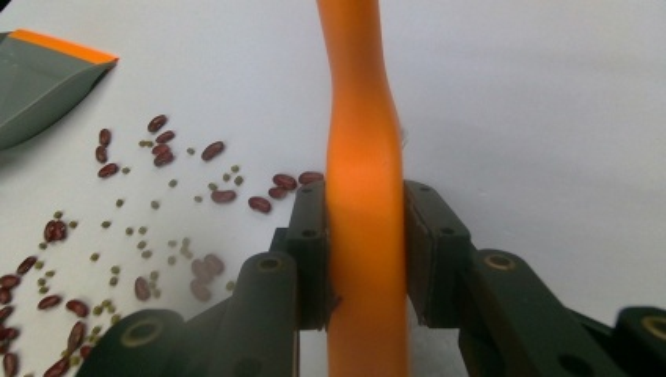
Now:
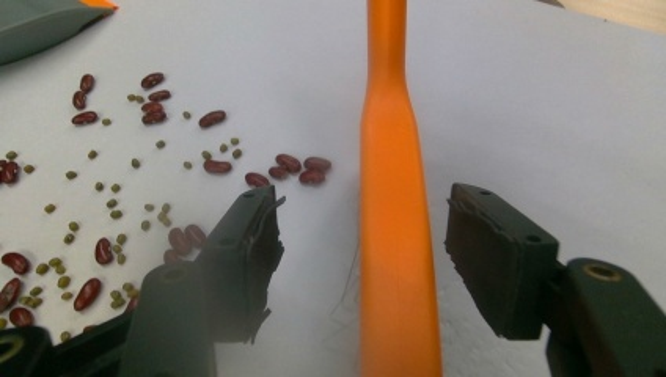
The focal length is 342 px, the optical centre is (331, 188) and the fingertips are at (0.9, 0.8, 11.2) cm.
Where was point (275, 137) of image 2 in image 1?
[270, 158]
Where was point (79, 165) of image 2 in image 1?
[110, 214]
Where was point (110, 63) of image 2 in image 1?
[120, 114]
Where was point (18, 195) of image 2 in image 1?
[68, 249]
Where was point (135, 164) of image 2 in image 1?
[155, 205]
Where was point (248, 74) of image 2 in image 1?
[239, 100]
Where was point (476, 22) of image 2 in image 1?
out of view
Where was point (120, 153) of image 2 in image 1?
[141, 197]
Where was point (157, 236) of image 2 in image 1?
[182, 269]
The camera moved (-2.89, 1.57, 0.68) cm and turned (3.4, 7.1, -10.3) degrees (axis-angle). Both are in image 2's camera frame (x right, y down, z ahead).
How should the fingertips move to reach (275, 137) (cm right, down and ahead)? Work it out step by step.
Match in image 1: (270, 158)
Lens distortion: small
Without the rotation = (270, 158) rotated by (-3.4, -7.1, 10.3) degrees = (230, 163)
Disparity in x = 230 - 275 = -45 px
Pixels from centre = 230 - 331 = -101 px
Depth = (focal length × move right - pixels from centre × move ahead) / disparity = (342 × (-2.89) - (-101) × 0.68) / (-45) = (-988.38 - (-68.68)) / (-45) = -919.7 / (-45) = 20.4 cm
Right of the camera = (x - centre x) × depth / focal length = (275 - 331) × 20.4 / 342 = -3.3 cm
Down from the camera = (y - centre y) × depth / focal length = (137 - 188) × 20.4 / 342 = -3.0 cm
Offset = (right, down, depth) - fingertips = (-3.3, -3.0, 20.4) - (0.9, 0.8, 11.2) = (-4.2, -3.8, 9.2) cm
Would the fingertips close on that exact spot? no
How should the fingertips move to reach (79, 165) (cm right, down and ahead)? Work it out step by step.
Match in image 1: (110, 214)
Lens distortion: small
Without the rotation = (110, 214) rotated by (-3.4, -7.1, 10.3) degrees = (41, 190)
Disparity in x = 41 - 79 = -38 px
Pixels from centre = 41 - 331 = -290 px
Depth = (focal length × move right - pixels from centre × move ahead) / disparity = (342 × (-2.89) - (-290) × 0.68) / (-38) = (-988.38 - (-197.2)) / (-38) = -791.18 / (-38) = 20.8 cm
Right of the camera ≈ -15.5 cm
Down from the camera ≈ -1.4 cm
Offset = (right, down, depth) - fingertips = (-15.5, -1.4, 20.8) - (0.9, 0.8, 11.2) = (-16.4, -2.2, 9.6) cm
Would the fingertips close on that exact spot? no
